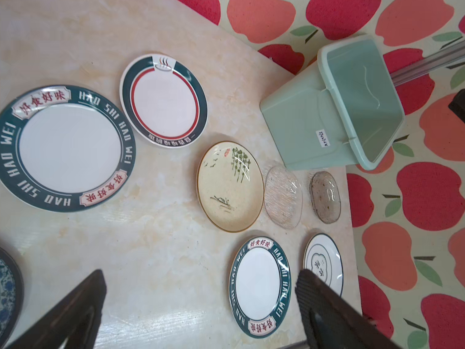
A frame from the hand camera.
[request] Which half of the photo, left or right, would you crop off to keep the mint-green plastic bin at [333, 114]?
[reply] left
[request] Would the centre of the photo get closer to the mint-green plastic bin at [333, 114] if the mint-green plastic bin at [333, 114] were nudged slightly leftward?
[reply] yes
